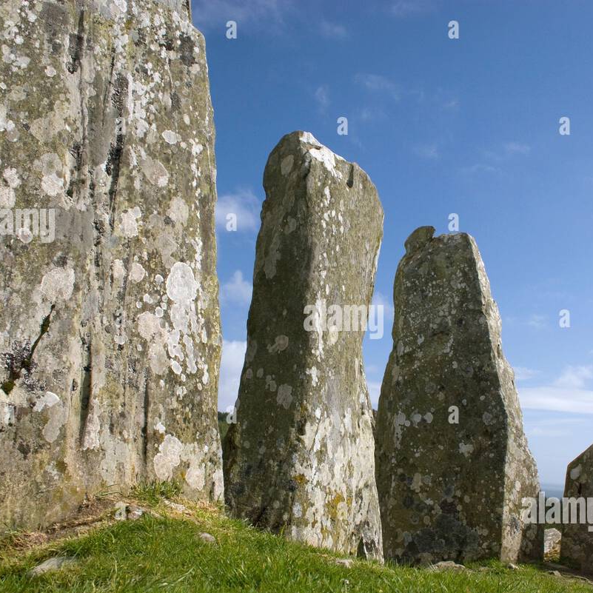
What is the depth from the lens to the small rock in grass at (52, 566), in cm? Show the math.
Edges: (29, 571), (76, 559)
Actual size across the view ≈ 34.6 cm
Size in the image = √((76 − 29)² + (571 − 559)²) = 49 px
Focal length ≈ 730 px
Depth = focal length × actual size / size in the image = 730 × 34.6 / 49 = 515.5 cm
